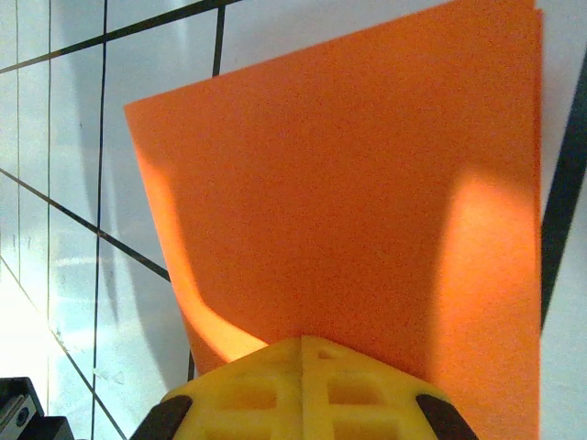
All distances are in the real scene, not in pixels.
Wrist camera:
The straight-line distance between the spot at pixel (186,65) and the spot at pixel (266,367) is 10.9 centimeters.
The range from the camera to the spot at pixel (266,367) is 7.4 centimeters.
In the comparison between the spot at pixel (448,110) and the spot at pixel (186,65), the closer to the camera is the spot at pixel (448,110).
The segment joining the spot at pixel (62,390) and the spot at pixel (160,270) has a length of 19.0 centimeters.
The spot at pixel (62,390) has a depth from the camera of 26.3 centimeters.
